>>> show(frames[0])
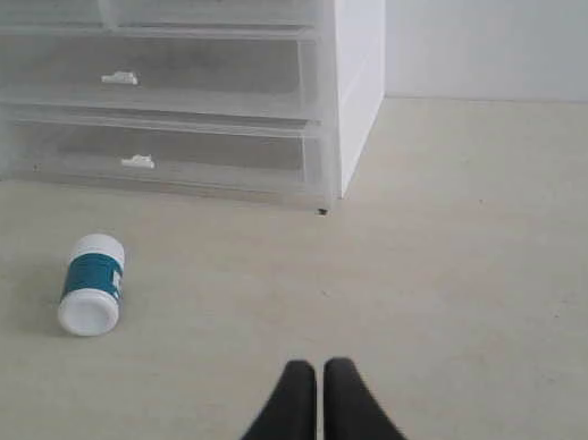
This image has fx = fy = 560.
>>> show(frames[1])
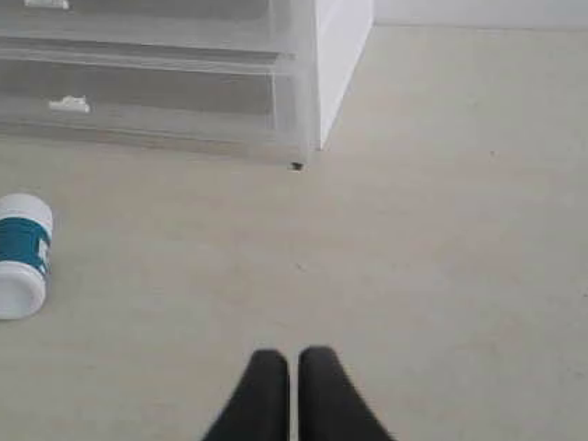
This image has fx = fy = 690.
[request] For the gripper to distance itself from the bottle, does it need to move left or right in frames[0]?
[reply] right
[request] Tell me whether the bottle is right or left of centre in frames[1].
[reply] left
